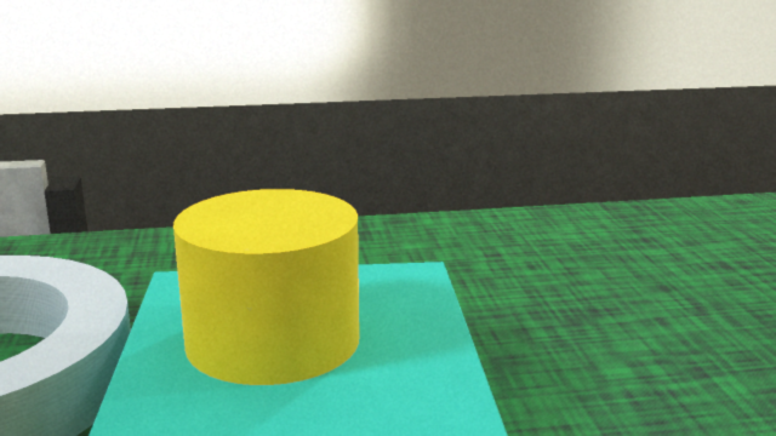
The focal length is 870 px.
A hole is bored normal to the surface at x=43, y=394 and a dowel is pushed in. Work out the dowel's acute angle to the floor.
0°
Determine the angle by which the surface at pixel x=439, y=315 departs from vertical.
90°
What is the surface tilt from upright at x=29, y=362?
90°
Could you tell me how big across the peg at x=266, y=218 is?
0.052 metres
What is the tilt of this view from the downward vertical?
69°
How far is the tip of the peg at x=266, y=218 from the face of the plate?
0.039 metres
